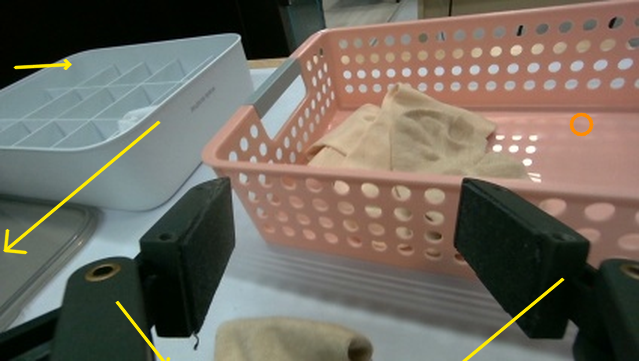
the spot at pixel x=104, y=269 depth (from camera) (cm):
6.4
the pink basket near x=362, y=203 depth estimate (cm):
16.6
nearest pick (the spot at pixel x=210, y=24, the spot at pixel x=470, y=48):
spot at pixel x=470, y=48
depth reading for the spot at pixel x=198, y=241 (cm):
7.4
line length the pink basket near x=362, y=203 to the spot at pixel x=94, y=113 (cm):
39.4
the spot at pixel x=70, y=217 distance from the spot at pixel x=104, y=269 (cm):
30.9
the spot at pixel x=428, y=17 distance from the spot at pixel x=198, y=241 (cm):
160.5
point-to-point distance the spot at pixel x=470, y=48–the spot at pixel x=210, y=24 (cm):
137.6
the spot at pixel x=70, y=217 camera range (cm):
30.5
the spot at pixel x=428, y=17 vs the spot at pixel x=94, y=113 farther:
spot at pixel x=428, y=17
